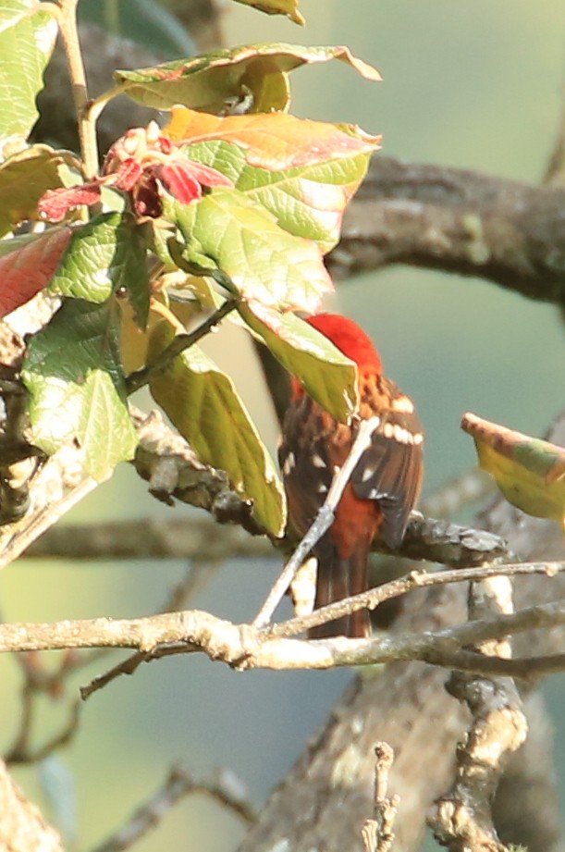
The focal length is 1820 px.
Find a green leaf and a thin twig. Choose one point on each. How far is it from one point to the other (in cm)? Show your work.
Green leaf: at (230, 78), depth ≈ 85.1 cm
Thin twig: at (317, 524), depth ≈ 93.0 cm
Offset in the image plane ≈ 21.8 cm
Depth offset = 93.0 − 85.1 = 7.9 cm
Total distance = √(offset in the image plane² + depth offset²) = √(21.8² + 7.9²) = 23.2 cm
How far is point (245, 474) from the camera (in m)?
0.920
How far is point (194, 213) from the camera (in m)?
0.782
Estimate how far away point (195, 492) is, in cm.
117.8
